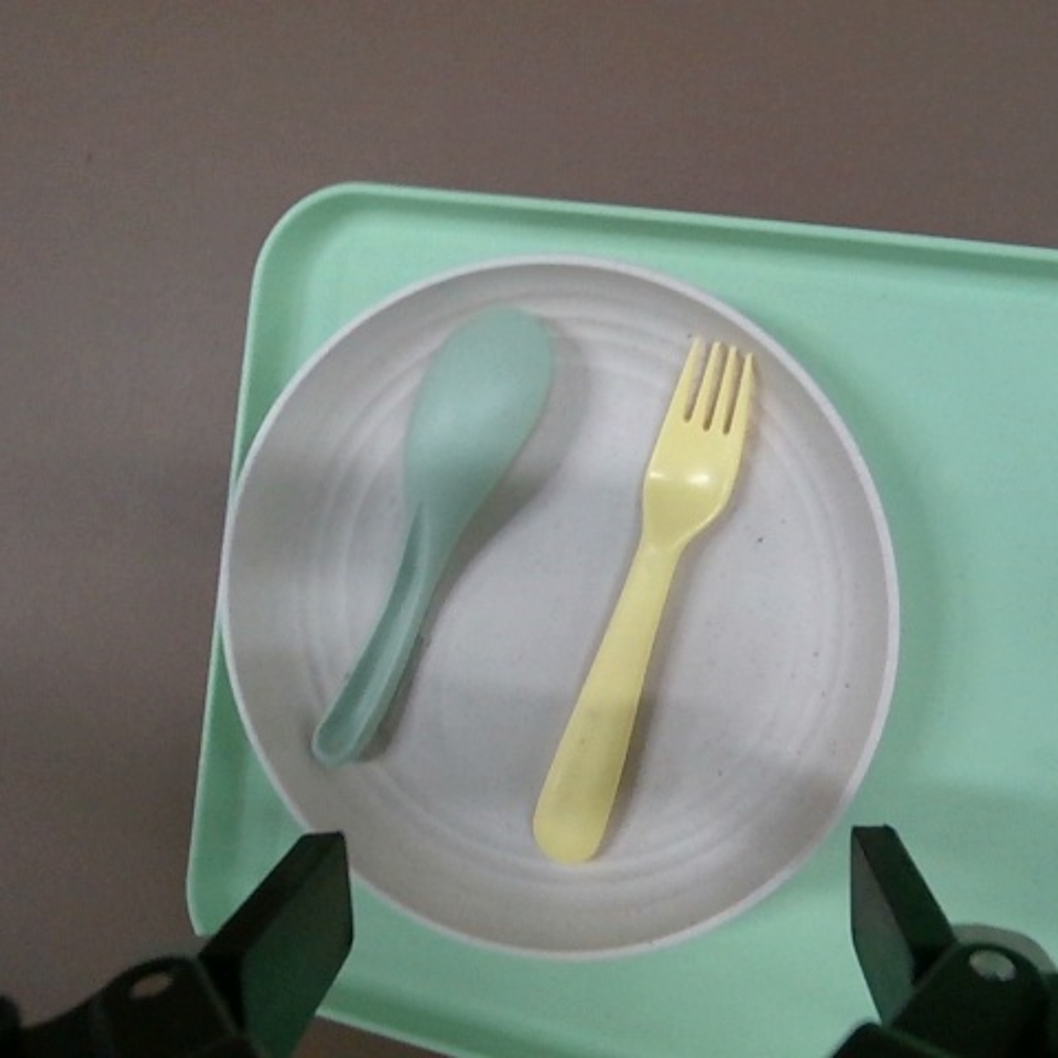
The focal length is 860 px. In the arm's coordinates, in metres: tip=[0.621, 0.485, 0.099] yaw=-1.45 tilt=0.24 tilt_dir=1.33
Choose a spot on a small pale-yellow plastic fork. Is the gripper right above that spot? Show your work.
Small pale-yellow plastic fork: at (693, 463)
Going straight down, the gripper lands at: (686, 725)
Error right in the picture ≈ 0.004 m
Error up in the picture ≈ 0.077 m
Picture right, in the arm's axes = (cos(yaw), sin(yaw)) = (cos(-1.45), sin(-1.45)) = (0.121, -0.993)
Picture up, in the arm's axes = (-sin(yaw), cos(yaw)) = (0.993, 0.121)
Move = error right × picture right + error up × picture up = 0.004 × (0.121, -0.993) + 0.077 × (0.993, 0.121) = (0.077, 0.005) m
Goal = tip + move = (0.621, 0.485) + (0.077, 0.005) = (0.698, 0.490) m
Length of the move = √(0.077² + 0.005²) = 0.077 m
Lined up (within 0.02 m)? 0.077 ≥ 0.02, so no
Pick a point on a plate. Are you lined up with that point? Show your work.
Plate: at (768, 693)
Going straight down, the gripper lands at: (686, 725)
Error right in the picture ≈ 0.024 m
Error up in the picture ≈ 0.010 m
Picture right, in the arm's axes = (cos(yaw), sin(yaw)) = (cos(-1.45), sin(-1.45)) = (0.121, -0.993)
Picture up, in the arm's axes = (-sin(yaw), cos(yaw)) = (0.993, 0.121)
Move = error right × picture right + error up × picture up = 0.024 × (0.121, -0.993) + 0.010 × (0.993, 0.121) = (0.013, -0.023) m
Goal = tip + move = (0.621, 0.485) + (0.013, -0.023) = (0.634, 0.462) m
Length of the move = √(0.013² + (-0.023)²) = 0.026 m
Lined up (within 0.02 m)? 0.026 ≥ 0.02, so no
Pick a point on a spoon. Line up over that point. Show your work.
Spoon: at (483, 391)
Going straight down, the gripper lands at: (686, 725)
Error right in the picture ≈ -0.051 m
Error up in the picture ≈ 0.097 m
Picture right, in the arm's axes = (cos(yaw), sin(yaw)) = (cos(-1.45), sin(-1.45)) = (0.121, -0.993)
Picture up, in the arm's axes = (-sin(yaw), cos(yaw)) = (0.993, 0.121)
Move = error right × picture right + error up × picture up = -0.051 × (0.121, -0.993) + 0.097 × (0.993, 0.121) = (0.090, 0.062) m
Goal = tip + move = (0.621, 0.485) + (0.090, 0.062) = (0.711, 0.547) m
Length of the move = √(0.090² + 0.062²) = 0.109 m
Already lined up (within 0.02 m)? 0.109 ≥ 0.02, so no
